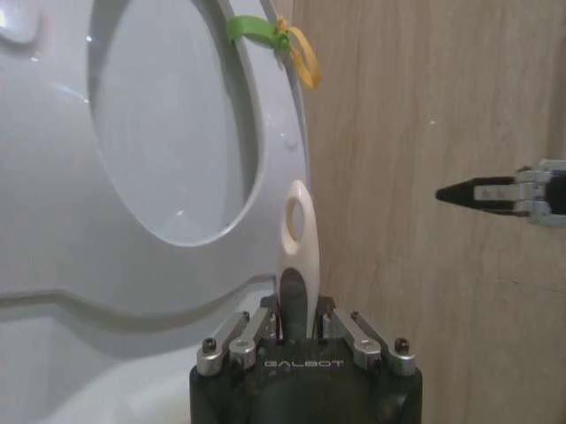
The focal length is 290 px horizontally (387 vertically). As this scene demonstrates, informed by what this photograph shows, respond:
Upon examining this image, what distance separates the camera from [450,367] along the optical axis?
22.22 inches

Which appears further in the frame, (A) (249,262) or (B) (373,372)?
(A) (249,262)

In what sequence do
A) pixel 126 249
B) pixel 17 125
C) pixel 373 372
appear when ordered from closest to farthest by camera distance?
pixel 373 372
pixel 17 125
pixel 126 249

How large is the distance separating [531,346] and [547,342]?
0.022m

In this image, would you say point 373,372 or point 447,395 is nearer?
point 373,372

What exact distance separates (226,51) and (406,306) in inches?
20.48

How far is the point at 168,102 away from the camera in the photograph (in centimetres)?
36.9

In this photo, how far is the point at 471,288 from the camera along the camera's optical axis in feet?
1.797

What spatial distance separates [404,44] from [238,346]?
0.704 m

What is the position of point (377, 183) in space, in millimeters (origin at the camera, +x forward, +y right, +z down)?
(688, 218, -61)

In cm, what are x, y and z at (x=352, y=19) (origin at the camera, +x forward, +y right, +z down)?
(75.8, 17.5, -39.2)

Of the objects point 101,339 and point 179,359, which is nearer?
point 101,339

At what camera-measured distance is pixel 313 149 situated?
0.831 metres

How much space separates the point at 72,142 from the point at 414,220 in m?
0.600

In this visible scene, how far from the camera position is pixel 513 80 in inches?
20.66

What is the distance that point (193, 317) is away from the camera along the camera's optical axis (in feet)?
1.172

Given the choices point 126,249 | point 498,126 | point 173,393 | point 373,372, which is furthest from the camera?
point 498,126

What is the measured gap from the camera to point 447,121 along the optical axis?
23.36 inches

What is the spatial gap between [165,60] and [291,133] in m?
0.181

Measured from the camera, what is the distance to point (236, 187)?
0.421 m

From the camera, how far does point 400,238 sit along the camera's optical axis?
643 mm

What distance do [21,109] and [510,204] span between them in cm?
38.4

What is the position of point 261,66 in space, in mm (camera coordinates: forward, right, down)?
(410, -35, -161)
